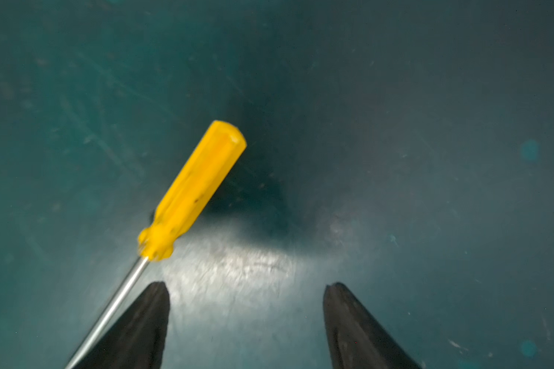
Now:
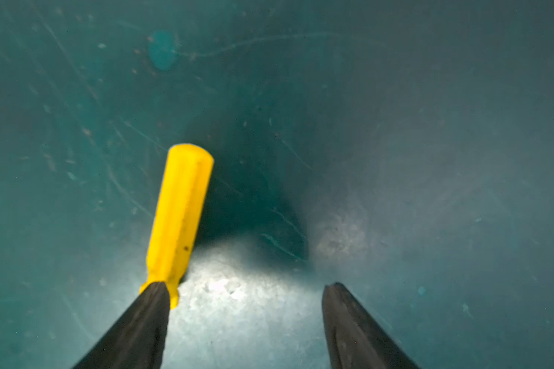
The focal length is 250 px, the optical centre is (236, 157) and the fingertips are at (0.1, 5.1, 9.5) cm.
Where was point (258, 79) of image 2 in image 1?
[203, 16]
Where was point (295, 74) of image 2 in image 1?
[238, 12]
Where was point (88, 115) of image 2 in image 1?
[43, 46]
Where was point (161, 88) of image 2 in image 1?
[113, 21]
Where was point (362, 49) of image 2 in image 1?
out of view
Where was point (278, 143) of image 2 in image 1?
[222, 78]
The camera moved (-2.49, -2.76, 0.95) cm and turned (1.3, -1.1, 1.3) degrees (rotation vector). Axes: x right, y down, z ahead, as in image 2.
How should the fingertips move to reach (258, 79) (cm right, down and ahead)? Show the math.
In image 1: (203, 16)
Lens distortion: small, but non-square pixels can throw off triangulation
Depth by eye ~ 11.2 cm
Right of the camera ~ 1.0 cm
Down from the camera ~ -3.3 cm
From the fingertips = (right, down, depth) - fingertips = (1.0, -3.3, 11.2) - (0.1, 5.1, 9.5) = (0.9, -8.4, 1.7) cm
Is that point where the fingertips would close? no
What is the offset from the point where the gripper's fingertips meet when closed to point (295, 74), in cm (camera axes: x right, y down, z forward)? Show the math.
In image 1: (238, 12)
Lens distortion: small
Corrected for the turn = (238, 12) rotated by (-1.3, 1.1, -1.3) degrees = (240, 19)
Disparity in x = 240 - 295 = -55 px
Pixels from centre = 240 - 236 = 4 px
Depth = (focal length * move right - pixels from centre * move ahead) / disparity = (250 * (-2.49) - 4 * 0.95) / (-55) = (-622.5 - 3.8) / (-55) = -626.3 / (-55) = 11.4 cm
Right of the camera ~ 2.7 cm
Down from the camera ~ -3.5 cm
From the fingertips = (right, down, depth) - fingertips = (2.7, -3.5, 11.4) - (0.1, 5.1, 9.5) = (2.6, -8.6, 1.9) cm
Is that point where the fingertips would close? no
